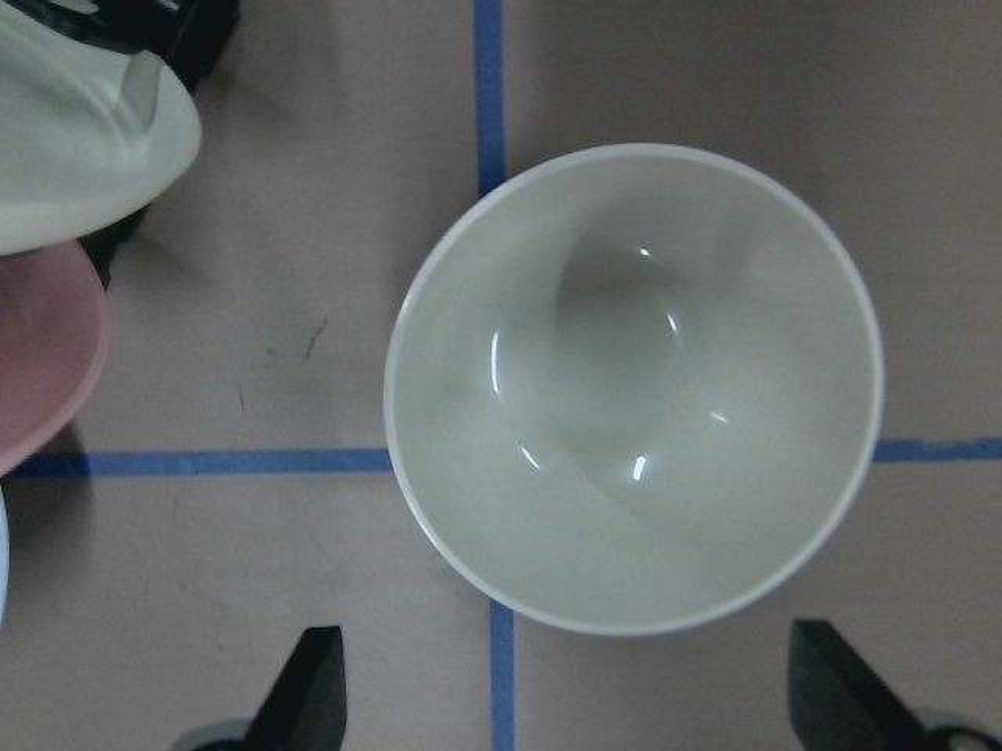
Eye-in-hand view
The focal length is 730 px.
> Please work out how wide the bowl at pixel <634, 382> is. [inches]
Something like 6.1 inches.
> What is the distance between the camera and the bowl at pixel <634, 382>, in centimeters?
Roughly 28.6 centimeters.
